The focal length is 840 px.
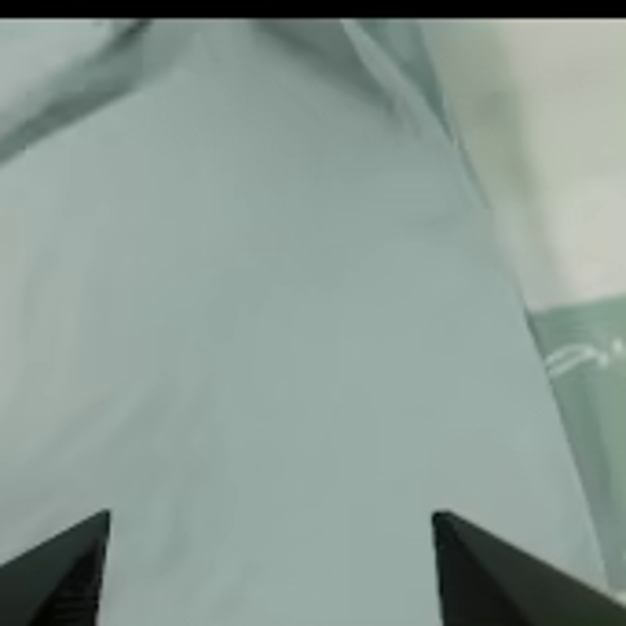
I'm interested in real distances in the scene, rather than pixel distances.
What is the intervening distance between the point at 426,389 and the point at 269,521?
0.101 metres

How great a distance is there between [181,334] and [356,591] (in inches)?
5.38

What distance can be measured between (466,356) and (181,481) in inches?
6.16

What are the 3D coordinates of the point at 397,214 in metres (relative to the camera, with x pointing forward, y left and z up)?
(0.319, -0.031, 0.037)

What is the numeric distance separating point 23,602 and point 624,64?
0.235 m

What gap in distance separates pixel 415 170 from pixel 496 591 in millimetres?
188

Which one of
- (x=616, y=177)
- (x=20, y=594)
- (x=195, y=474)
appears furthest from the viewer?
(x=195, y=474)

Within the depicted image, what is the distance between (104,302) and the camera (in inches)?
15.70

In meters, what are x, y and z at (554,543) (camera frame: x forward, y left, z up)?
(0.304, -0.087, -0.084)

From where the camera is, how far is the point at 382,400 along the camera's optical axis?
1.090ft

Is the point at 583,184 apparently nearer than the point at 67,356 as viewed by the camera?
Yes

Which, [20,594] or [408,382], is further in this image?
[408,382]

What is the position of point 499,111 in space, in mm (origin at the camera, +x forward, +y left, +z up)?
(295, -63, 68)

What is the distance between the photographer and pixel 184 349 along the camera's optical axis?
1.244ft

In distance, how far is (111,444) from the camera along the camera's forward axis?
41.1cm

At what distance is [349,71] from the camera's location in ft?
1.050

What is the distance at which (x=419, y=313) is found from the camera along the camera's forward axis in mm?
320

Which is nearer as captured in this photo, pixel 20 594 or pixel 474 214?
pixel 20 594

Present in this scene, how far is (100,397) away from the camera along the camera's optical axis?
409 millimetres

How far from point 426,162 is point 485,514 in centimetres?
13.3

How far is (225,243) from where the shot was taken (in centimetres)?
35.9

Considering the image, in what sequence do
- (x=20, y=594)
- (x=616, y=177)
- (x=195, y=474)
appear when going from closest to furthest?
(x=20, y=594) → (x=616, y=177) → (x=195, y=474)

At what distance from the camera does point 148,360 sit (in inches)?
15.39
